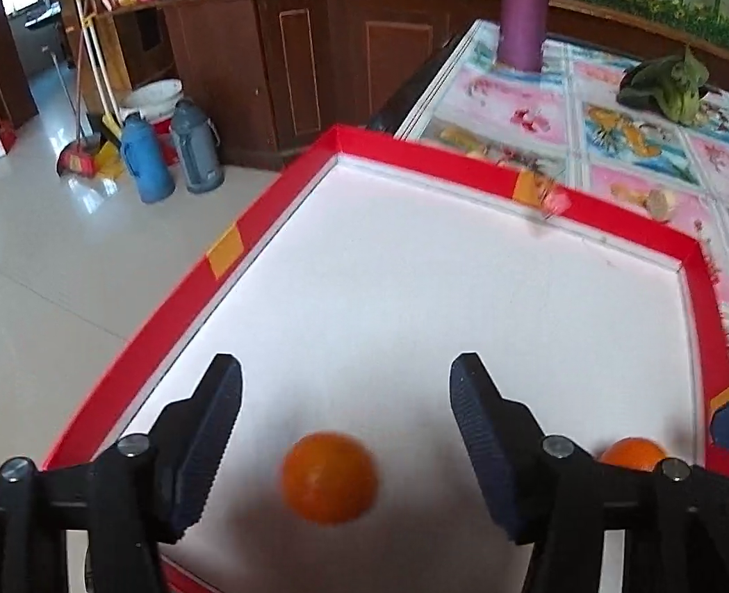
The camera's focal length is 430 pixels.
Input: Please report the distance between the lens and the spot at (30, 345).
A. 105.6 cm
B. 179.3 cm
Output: A
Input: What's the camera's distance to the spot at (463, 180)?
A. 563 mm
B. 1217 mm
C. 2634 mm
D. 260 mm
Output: D
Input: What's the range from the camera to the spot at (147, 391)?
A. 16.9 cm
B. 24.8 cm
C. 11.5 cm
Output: A
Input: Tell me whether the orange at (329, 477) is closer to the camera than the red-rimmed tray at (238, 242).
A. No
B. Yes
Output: B
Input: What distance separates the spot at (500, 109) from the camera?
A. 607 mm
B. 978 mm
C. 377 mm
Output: C
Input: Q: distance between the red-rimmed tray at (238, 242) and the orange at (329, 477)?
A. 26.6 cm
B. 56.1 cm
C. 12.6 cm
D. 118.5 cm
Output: C
